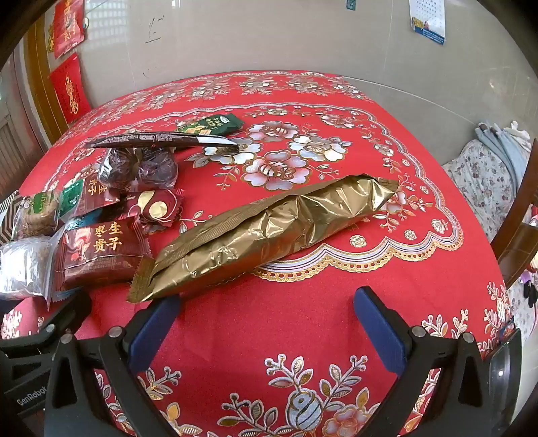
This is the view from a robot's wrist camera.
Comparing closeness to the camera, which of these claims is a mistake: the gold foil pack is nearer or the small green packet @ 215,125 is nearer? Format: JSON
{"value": "the small green packet is nearer"}
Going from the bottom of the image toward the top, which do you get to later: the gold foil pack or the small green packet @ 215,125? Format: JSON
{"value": "the small green packet"}
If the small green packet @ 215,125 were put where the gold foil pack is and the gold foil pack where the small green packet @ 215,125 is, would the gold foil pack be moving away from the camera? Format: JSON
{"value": "yes"}
